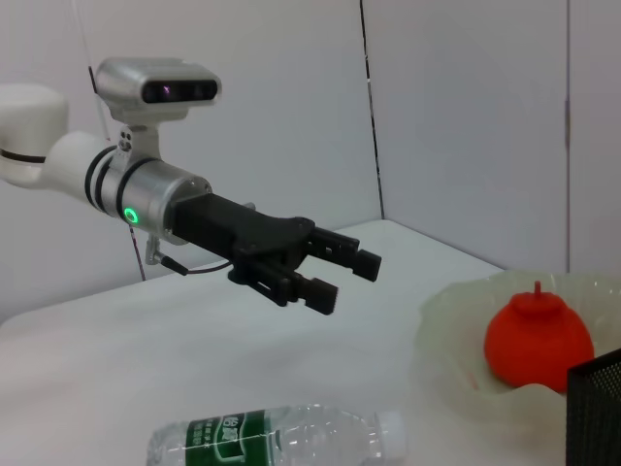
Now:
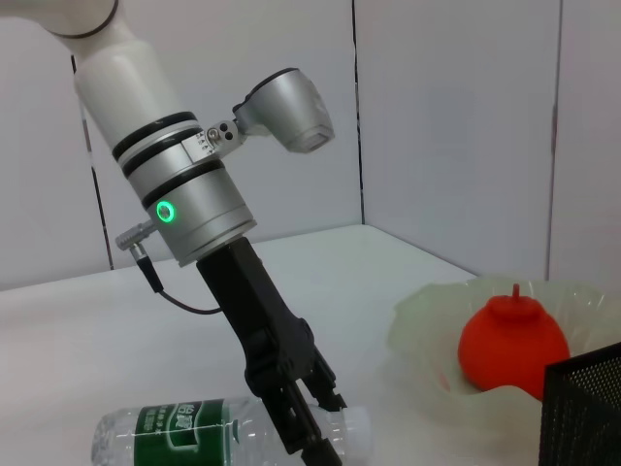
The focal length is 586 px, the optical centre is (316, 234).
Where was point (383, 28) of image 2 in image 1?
[392, 27]
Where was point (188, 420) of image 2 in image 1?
[234, 433]
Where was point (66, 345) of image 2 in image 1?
[108, 358]
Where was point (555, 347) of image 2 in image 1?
[578, 341]
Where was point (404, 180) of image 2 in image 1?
[421, 175]
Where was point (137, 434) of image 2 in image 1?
[187, 447]
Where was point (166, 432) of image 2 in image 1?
[214, 444]
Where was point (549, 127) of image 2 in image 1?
[562, 122]
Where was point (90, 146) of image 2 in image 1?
hidden
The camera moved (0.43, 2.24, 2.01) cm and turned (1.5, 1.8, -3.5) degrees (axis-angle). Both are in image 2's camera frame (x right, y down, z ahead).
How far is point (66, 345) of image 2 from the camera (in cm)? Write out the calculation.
In image 1: (108, 358)
Lens distortion: small
Without the rotation = (108, 358) rotated by (-1.5, -1.8, 3.5) degrees = (78, 362)
Parallax in y = 362 − 345 = 17 px
Pixels from centre = 362 − 234 = 128 px
Depth = (focal length × move down − pixels from centre × move ahead) ÷ parallax = (586 × 2.24 − 128 × 2.01) ÷ 17 = (1312.64 − 257.28) ÷ 17 = 1055.36 ÷ 17 = 62.1 cm
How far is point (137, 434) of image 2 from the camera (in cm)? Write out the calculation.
In image 1: (187, 447)
Lens distortion: small
Without the rotation = (187, 447) rotated by (-1.5, -1.8, 3.5) degrees = (153, 457)
Parallax in y = 457 − 434 = 23 px
Pixels from centre = 457 − 234 = 223 px
Depth = (focal length × move down − pixels from centre × move ahead) ÷ parallax = (586 × 2.24 − 223 × 2.01) ÷ 23 = (1312.64 − 448.23) ÷ 23 = 864.41 ÷ 23 = 37.6 cm
